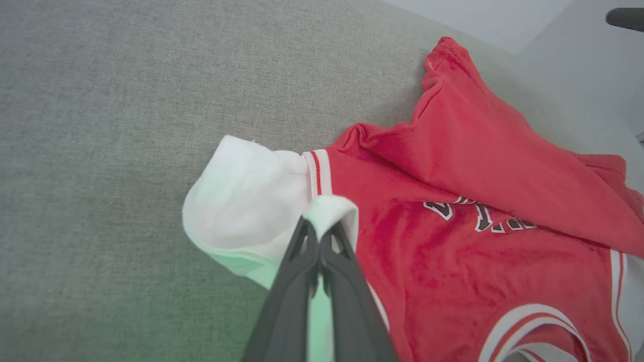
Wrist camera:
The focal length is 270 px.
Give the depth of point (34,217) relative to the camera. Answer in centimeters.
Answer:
11.7cm
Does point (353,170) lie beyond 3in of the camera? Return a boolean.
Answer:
true
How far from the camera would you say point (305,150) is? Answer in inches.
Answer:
6.8in
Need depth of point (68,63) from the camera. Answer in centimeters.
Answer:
15.1cm
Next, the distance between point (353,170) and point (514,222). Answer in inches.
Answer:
5.3in
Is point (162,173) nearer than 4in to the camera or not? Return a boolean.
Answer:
false
